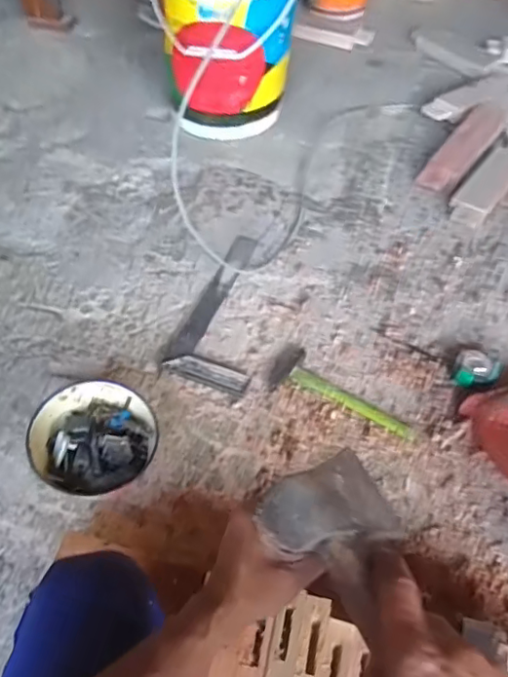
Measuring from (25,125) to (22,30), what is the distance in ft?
1.57

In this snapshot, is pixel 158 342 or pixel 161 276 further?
pixel 161 276

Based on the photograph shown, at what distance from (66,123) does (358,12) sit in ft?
2.86

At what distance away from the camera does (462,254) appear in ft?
3.85

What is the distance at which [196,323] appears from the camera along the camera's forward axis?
102.2 cm

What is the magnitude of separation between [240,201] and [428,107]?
1.781 ft

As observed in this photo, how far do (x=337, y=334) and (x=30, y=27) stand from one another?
4.525 feet

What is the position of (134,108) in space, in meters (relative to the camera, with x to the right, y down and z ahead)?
(-0.311, -0.556, 1.502)

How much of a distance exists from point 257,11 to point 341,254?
1.646 ft

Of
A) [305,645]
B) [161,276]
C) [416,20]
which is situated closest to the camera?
[305,645]

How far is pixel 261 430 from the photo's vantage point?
889 millimetres

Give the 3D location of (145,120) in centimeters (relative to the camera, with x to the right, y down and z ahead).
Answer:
(-27.8, -51.9, 147.7)

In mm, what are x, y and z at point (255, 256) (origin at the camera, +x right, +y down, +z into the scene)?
(-4, -146, 1132)

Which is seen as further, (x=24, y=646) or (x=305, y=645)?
(x=305, y=645)

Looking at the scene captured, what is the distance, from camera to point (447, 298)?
1.09 meters

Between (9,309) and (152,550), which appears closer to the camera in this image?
(152,550)

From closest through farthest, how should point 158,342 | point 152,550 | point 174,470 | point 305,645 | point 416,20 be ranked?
1. point 305,645
2. point 152,550
3. point 174,470
4. point 158,342
5. point 416,20

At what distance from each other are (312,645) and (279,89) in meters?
1.20

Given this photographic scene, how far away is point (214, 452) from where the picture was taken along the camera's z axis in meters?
0.86

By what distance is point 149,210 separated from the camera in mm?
1229

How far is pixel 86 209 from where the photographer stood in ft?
4.05

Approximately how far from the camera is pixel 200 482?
82.1 centimetres

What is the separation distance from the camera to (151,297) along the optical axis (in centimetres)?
106.0
